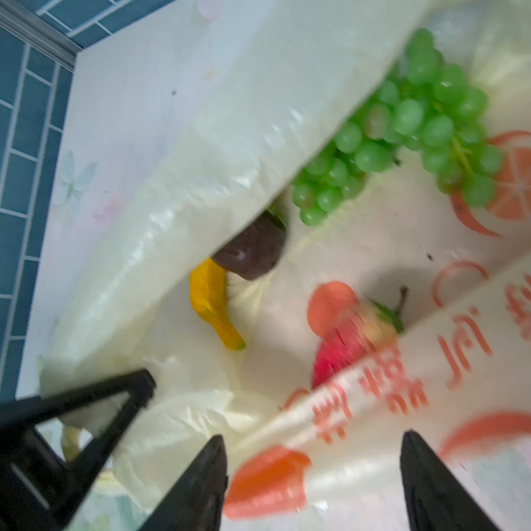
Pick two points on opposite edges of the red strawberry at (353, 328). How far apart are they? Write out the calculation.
True size ≈ 2.5 cm
Opposite edges: (345, 314), (369, 354)
Apparent size = √((369 - 345)² + (354 - 314)²) = 47 px
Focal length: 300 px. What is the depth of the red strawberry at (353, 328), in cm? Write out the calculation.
Distance = focal length × true size / apparent size = 300 × 2.5 / 47 = 16.0 cm
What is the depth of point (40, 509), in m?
0.141
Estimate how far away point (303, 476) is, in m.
0.150
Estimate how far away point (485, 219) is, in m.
0.191
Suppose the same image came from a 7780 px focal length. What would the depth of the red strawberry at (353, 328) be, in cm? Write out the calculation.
Distance = focal length × true size / apparent size = 7780 × 2.5 / 47 = 413.8 cm
